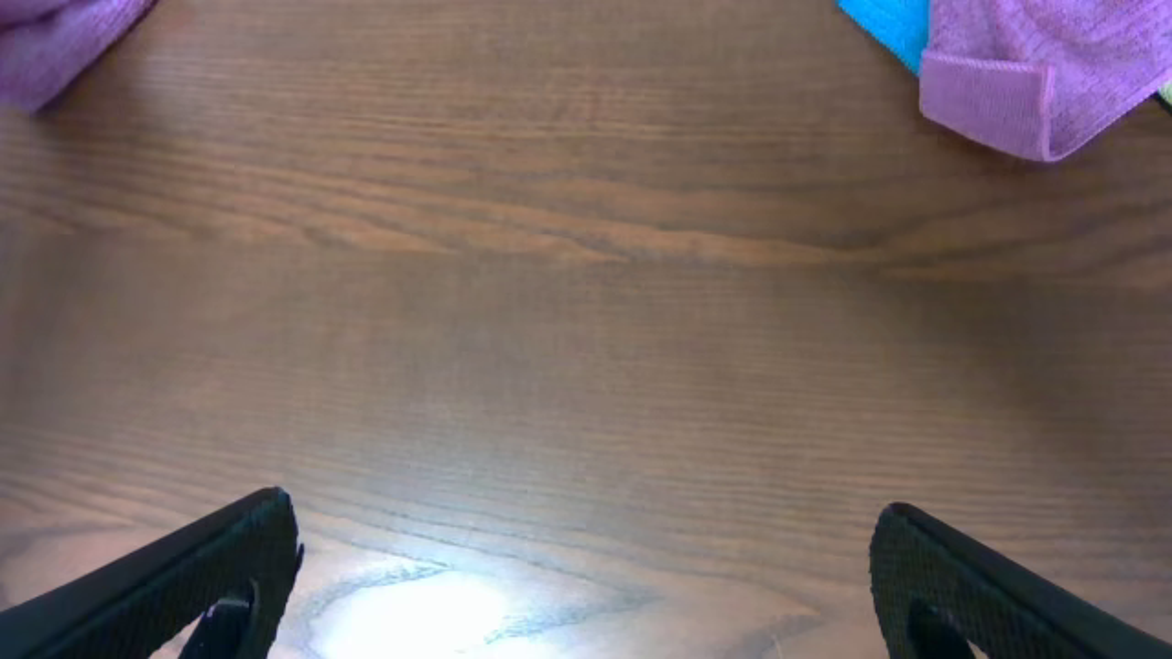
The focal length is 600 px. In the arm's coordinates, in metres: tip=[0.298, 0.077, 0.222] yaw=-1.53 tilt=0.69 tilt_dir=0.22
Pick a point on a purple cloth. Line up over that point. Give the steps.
Purple cloth: pixel (1039, 66)
Going straight down, the gripper lands at: (643, 496)
Offset right in the picture ≈ 0.207 m
Offset up in the picture ≈ 0.214 m
Picture right, in the arm's axes = (cos(yaw), sin(yaw)) = (cos(-1.53), sin(-1.53)) = (0.041, -0.999)
Picture up, in the arm's axes = (-sin(yaw), cos(yaw)) = (0.999, 0.041)
Move = offset right · picture right + offset up · picture up = 0.207 · (0.041, -0.999) + 0.214 · (0.999, 0.041) = (0.222, -0.198) m
Goal = tip + move = (0.298, 0.077) + (0.222, -0.198) = (0.520, -0.121) m
Distance to move = √(0.222² + (-0.198)²) = 0.297 m
Lined up before the move (within 0.02 m)? 0.297 ≥ 0.02, so no
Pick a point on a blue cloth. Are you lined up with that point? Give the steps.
Blue cloth: pixel (901, 28)
Going straight down, the gripper lands at: (643, 496)
Offset right in the picture ≈ 0.157 m
Offset up in the picture ≈ 0.267 m
Picture right, in the arm's axes = (cos(yaw), sin(yaw)) = (cos(-1.53), sin(-1.53)) = (0.041, -0.999)
Picture up, in the arm's axes = (-sin(yaw), cos(yaw)) = (0.999, 0.041)
Move = offset right · picture right + offset up · picture up = 0.157 · (0.041, -0.999) + 0.267 · (0.999, 0.041) = (0.273, -0.146) m
Goal = tip + move = (0.298, 0.077) + (0.273, -0.146) = (0.571, -0.069) m
Distance to move = √(0.273² + (-0.146)²) = 0.310 m
Lined up (within 0.02 m)? 0.310 ≥ 0.02, so no
